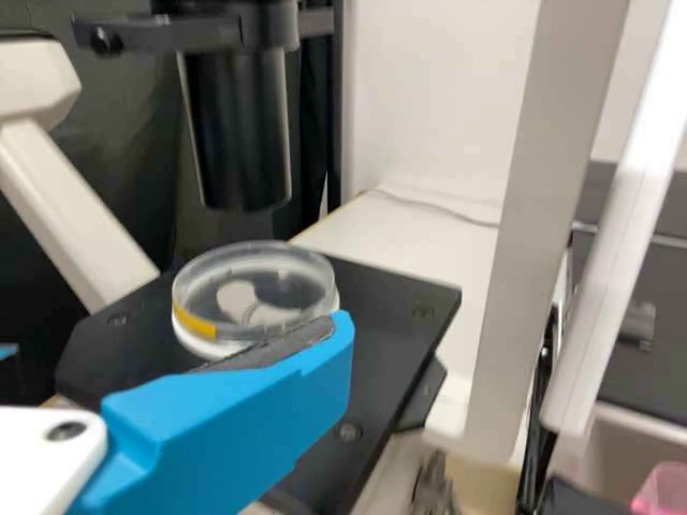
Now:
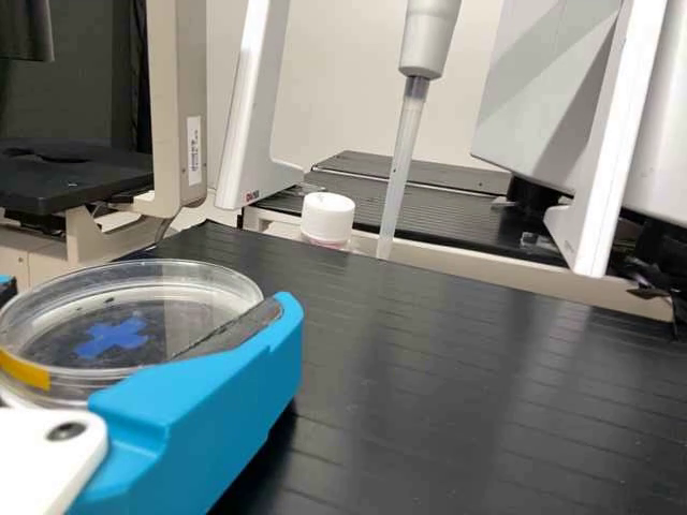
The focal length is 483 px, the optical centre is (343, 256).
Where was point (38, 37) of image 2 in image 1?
[282, 183]
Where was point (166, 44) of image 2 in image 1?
[531, 241]
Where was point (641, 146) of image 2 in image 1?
out of view
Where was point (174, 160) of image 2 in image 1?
[512, 397]
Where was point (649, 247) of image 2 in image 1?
out of view
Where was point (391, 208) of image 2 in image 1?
out of view
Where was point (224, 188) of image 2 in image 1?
[566, 406]
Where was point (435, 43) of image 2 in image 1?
out of view
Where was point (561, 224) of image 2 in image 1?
out of view
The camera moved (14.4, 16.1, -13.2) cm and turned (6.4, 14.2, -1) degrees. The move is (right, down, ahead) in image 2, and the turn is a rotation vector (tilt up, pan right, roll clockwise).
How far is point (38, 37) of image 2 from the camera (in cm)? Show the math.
In image 1: (282, 183)
Lens distortion: small
Corrected for the turn = (282, 183) rotated by (-6.4, -14.2, 1) degrees = (156, 233)
Shift in y = 233 − 37 = 196 px
Pixels from centre = 233 − 256 = -23 px
Depth = (focal length × move down − pixels from centre × move ahead) ÷ shift = (483 × 16.1 − (-23) × (-13.2)) ÷ 196 = (7776.3 − 303.6) ÷ 196 = 7472.7 ÷ 196 = 38.1 cm
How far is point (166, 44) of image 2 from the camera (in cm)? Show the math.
In image 1: (531, 241)
Lens distortion: small
Corrected for the turn = (531, 241) rotated by (-6.4, -14.2, 1) degrees = (403, 297)
Shift in y = 297 − 44 = 253 px
Pixels from centre = 297 − 256 = 41 px
Depth = (focal length × move down − pixels from centre × move ahead) ÷ shift = (483 × 16.1 − 41 × (-13.2)) ÷ 253 = (7776.3 − (-541.2)) ÷ 253 = 8317.5 ÷ 253 = 32.9 cm
